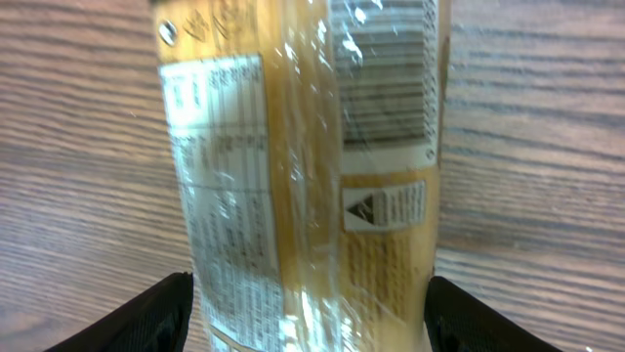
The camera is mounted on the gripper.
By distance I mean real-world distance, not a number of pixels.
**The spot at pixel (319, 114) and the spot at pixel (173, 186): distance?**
Somewhere around 8.9 centimeters.

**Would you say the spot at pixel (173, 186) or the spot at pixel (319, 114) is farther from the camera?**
The spot at pixel (173, 186).

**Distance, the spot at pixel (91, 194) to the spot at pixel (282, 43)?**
About 12.4 centimeters, straight-line.

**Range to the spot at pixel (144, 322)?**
The spot at pixel (144, 322) sits about 6.9 centimeters away.

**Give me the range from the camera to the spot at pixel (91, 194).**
13.9 centimeters from the camera.

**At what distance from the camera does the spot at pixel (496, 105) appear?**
Close to 9.8 centimeters.

